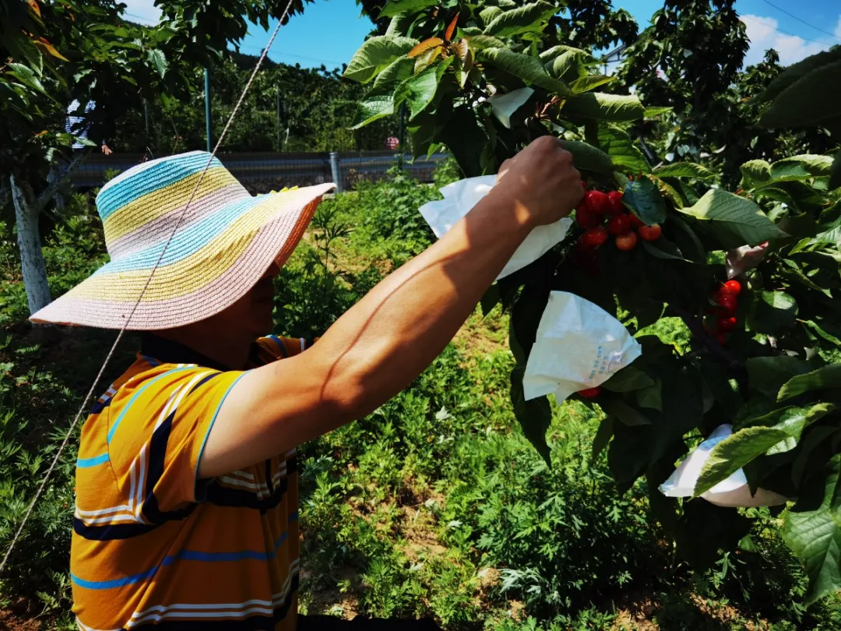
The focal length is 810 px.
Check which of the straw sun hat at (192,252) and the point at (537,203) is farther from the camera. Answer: The straw sun hat at (192,252).
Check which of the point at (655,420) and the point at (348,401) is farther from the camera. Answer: The point at (655,420).
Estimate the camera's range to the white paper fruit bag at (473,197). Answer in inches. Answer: 37.6 inches.
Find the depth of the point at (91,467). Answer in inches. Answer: 38.2 inches.
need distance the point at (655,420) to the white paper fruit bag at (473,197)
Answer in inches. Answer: 14.8 inches.
